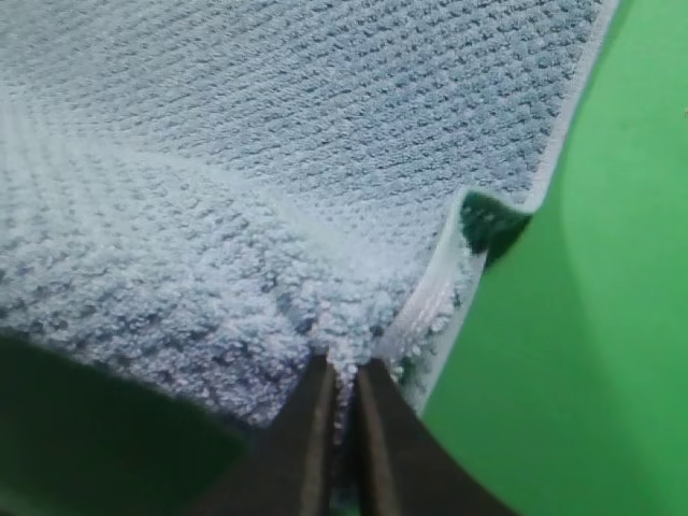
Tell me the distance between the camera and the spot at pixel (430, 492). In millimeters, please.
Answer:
69
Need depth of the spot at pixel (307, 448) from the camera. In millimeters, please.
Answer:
80
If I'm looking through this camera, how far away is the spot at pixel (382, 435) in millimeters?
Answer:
84
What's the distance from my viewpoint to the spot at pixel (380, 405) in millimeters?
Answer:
93
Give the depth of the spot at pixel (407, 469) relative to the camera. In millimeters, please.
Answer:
75
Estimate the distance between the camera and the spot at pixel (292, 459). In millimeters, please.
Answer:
77
